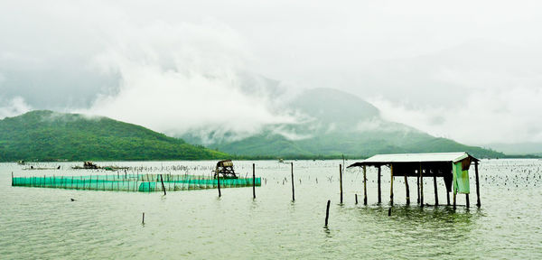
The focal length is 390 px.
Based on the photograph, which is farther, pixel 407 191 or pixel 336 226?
pixel 407 191

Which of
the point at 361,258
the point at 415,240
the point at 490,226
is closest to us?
the point at 361,258

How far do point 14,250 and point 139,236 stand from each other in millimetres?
7916

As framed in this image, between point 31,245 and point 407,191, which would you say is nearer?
point 31,245

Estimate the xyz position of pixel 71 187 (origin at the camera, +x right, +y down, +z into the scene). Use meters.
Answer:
(-34.52, 9.94, 66.94)

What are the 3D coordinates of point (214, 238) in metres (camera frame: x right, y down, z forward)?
(-4.23, 8.16, 28.95)

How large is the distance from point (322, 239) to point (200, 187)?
4005cm

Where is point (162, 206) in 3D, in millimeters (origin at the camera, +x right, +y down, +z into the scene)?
(-12999, 9115, 46125)

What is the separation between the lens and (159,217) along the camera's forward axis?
38344mm

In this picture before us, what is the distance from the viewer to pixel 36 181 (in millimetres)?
73500

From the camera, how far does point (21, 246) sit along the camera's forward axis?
26516mm

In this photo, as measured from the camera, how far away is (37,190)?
6669 cm

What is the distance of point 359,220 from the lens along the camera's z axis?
35531 mm

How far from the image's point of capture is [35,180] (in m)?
73.4

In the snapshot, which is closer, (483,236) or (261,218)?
(483,236)

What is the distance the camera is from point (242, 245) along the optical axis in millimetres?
27062

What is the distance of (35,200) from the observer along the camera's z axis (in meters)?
51.9

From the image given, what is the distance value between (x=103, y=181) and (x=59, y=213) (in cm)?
2797

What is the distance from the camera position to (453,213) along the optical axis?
127 feet

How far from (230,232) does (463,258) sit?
55.5 feet

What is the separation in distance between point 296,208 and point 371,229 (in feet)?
45.6

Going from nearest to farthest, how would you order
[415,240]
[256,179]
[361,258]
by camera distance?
[361,258]
[415,240]
[256,179]

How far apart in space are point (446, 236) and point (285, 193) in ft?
115
